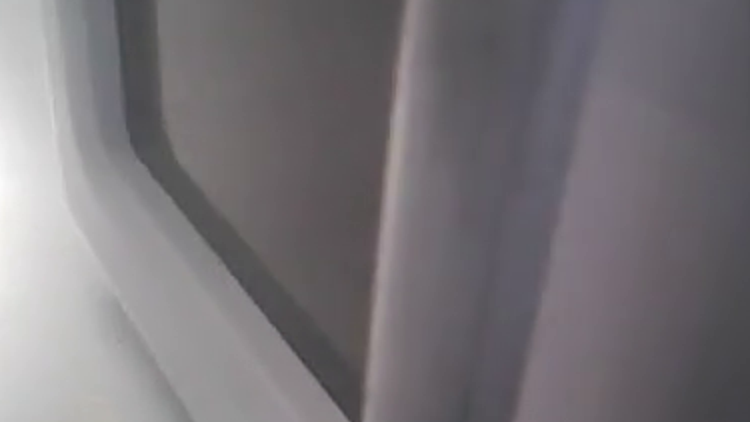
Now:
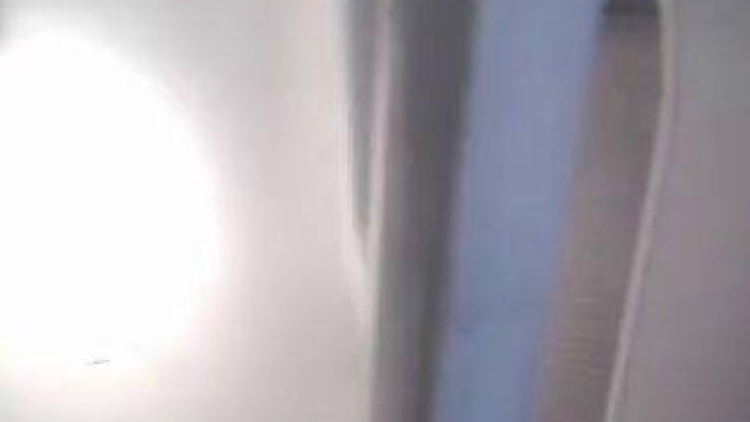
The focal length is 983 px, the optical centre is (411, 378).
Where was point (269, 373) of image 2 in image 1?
out of view
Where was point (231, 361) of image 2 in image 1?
out of view
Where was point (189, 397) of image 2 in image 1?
out of view
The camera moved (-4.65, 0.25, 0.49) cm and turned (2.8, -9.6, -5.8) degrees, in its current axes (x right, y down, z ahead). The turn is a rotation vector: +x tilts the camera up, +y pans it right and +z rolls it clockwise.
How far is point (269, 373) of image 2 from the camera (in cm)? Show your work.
Same point in image 1: out of view, so can't triangulate
Depth by eye ≈ 38.4 cm
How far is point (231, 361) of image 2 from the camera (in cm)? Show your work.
Same point in image 1: out of view, so can't triangulate
Depth by eye ≈ 38.9 cm
